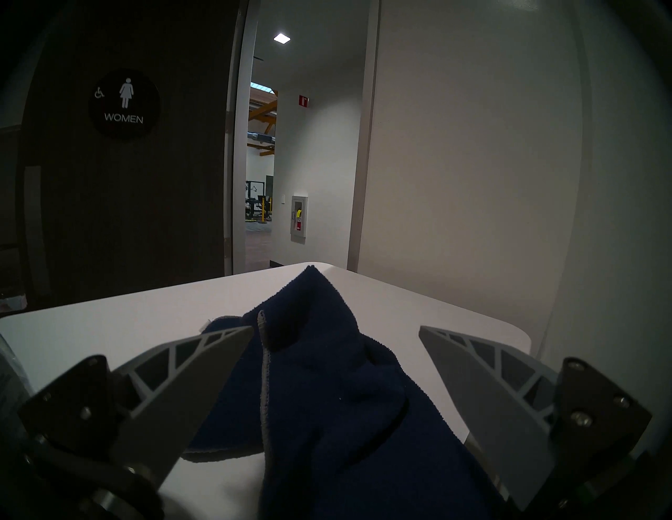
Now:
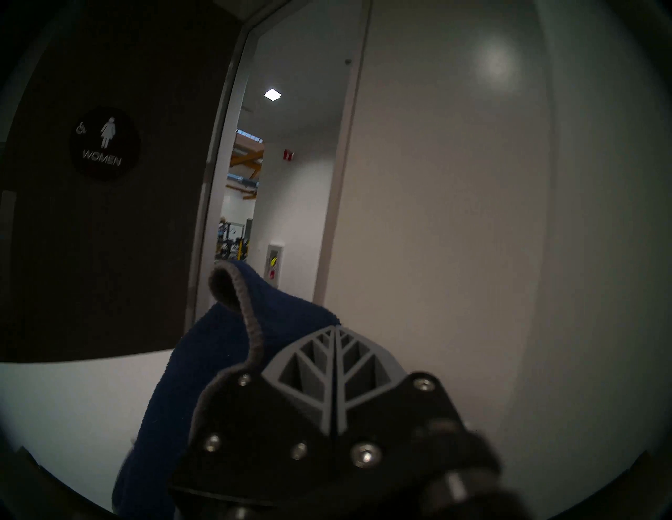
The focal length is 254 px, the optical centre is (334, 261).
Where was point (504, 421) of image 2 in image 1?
[551, 327]
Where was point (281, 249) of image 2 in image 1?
[304, 199]
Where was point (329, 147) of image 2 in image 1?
[347, 89]
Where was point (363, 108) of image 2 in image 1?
[389, 28]
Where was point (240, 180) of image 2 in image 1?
[254, 137]
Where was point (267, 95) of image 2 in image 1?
[276, 39]
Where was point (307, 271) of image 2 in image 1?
[333, 221]
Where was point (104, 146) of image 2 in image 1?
[125, 106]
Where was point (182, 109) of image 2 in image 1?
[196, 61]
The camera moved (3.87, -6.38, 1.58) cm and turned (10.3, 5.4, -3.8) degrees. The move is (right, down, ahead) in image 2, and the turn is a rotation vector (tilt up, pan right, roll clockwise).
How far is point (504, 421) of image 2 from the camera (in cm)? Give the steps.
Match in image 1: (551, 327)
Lens distortion: too large to triangulate
Depth ≈ 37.6 cm
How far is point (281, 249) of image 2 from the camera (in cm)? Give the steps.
Match in image 1: (304, 199)
Lens distortion: small
Without the rotation = (304, 199) rotated by (-10.3, -5.4, 3.8) degrees = (283, 243)
Parallax in y = 243 - 249 = -6 px, too small to triangulate
Depth ≈ 303.1 cm
